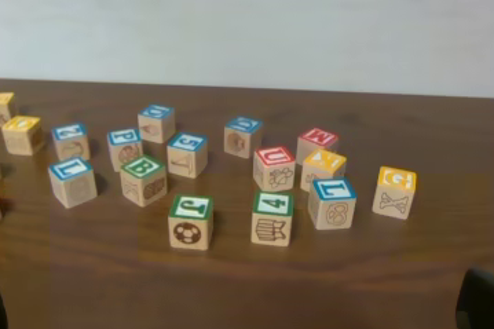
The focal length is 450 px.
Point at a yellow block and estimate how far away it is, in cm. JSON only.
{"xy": [395, 178], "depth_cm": 38.0}
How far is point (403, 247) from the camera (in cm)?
35.1
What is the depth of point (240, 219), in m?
0.380
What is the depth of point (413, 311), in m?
0.298
